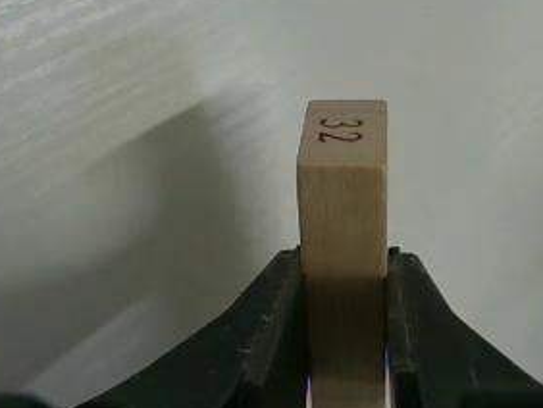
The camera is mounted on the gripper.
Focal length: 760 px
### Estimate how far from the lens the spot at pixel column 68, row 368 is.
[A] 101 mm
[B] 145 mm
B

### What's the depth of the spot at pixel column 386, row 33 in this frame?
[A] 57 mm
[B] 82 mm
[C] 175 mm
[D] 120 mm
C

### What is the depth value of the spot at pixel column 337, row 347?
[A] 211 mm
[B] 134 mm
B

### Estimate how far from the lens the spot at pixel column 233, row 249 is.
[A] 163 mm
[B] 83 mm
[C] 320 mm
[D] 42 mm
A

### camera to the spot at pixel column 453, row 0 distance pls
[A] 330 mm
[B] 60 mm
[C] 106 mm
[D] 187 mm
D

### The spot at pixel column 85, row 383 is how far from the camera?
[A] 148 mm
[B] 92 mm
A

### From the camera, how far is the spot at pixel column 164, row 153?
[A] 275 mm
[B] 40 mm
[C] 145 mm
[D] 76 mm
C

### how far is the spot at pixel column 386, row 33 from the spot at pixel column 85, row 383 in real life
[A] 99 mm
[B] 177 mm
A

